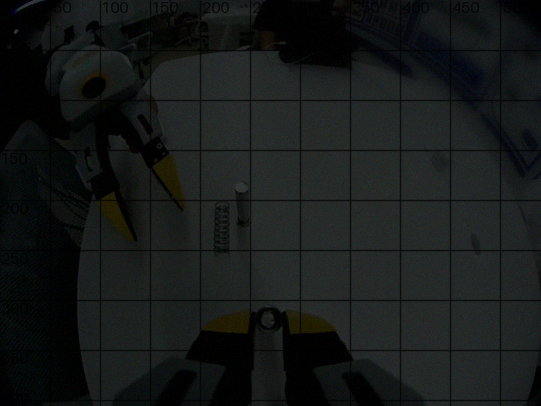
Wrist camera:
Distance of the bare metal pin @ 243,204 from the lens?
179 mm.
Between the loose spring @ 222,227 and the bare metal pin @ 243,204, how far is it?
44 mm.
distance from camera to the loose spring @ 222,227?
207 mm.
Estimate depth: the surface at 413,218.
237 mm.
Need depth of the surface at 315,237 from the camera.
211 mm.
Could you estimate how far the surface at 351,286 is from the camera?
185 mm.
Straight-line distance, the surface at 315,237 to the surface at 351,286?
63 mm.
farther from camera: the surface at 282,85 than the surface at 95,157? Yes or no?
Yes.
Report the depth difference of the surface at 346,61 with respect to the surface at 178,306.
340 mm.
